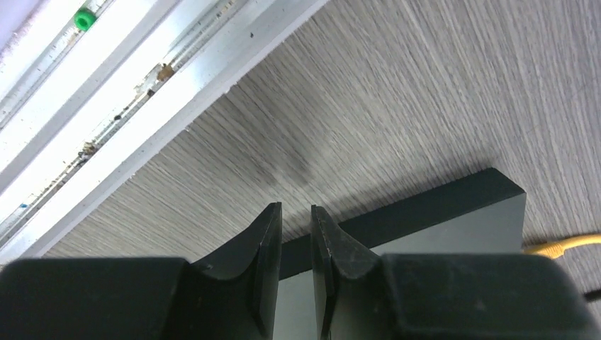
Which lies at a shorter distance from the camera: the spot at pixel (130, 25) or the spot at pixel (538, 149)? spot at pixel (130, 25)
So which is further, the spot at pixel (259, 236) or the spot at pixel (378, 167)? spot at pixel (378, 167)
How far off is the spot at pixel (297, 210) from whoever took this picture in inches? 6.7
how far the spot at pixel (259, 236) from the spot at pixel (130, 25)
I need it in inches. 4.0
